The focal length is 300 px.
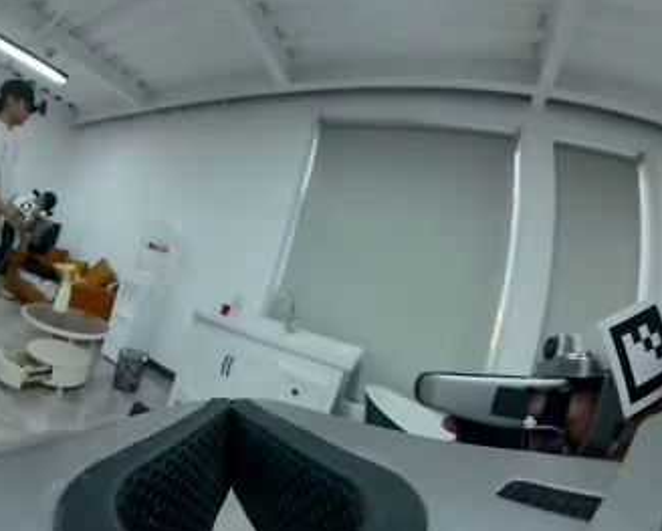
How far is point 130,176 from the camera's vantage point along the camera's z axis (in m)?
2.849

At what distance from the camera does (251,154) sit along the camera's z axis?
2528 millimetres

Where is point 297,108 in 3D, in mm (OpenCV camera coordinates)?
(-229, -1380, 2516)

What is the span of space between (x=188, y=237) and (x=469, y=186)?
2300 millimetres

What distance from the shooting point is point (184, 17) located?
177.7 centimetres

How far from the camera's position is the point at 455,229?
220.9 centimetres

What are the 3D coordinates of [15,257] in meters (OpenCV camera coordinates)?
(-3.565, -0.054, 2.272)

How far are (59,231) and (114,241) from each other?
1322 millimetres

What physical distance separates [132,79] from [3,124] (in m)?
2.301

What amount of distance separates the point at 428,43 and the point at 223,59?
5.654ft

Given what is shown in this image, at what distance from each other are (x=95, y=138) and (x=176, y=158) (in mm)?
1821

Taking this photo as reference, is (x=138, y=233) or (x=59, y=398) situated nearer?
(x=59, y=398)

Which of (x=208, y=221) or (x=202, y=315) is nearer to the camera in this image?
(x=202, y=315)

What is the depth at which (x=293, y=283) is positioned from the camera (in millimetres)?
2335

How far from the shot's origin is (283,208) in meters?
2.365

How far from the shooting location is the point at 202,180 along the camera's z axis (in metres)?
2.593

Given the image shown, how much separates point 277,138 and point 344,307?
4.977ft

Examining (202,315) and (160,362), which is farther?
(160,362)

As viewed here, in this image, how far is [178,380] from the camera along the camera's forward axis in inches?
67.55

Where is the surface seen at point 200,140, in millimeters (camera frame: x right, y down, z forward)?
(-1233, -1269, 2695)

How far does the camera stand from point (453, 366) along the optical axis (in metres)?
2.065
